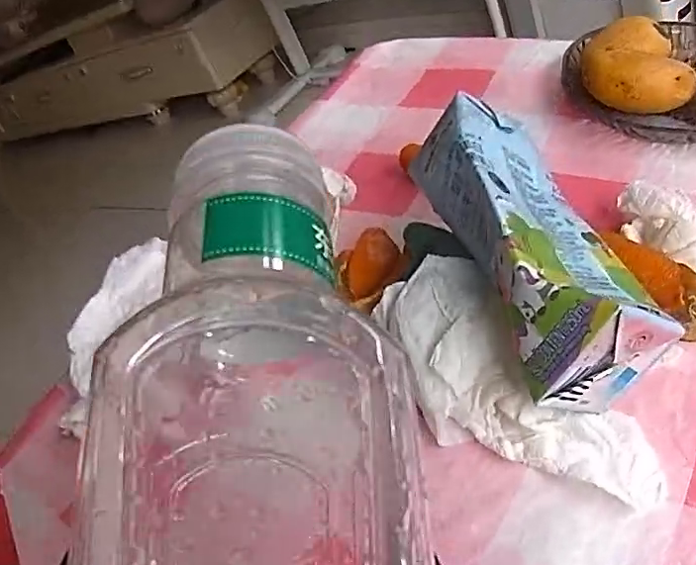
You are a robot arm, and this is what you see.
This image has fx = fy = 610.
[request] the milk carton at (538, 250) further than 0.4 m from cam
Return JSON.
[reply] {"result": false}
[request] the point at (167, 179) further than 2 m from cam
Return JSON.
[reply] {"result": false}
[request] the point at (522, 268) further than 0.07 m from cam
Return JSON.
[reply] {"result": true}
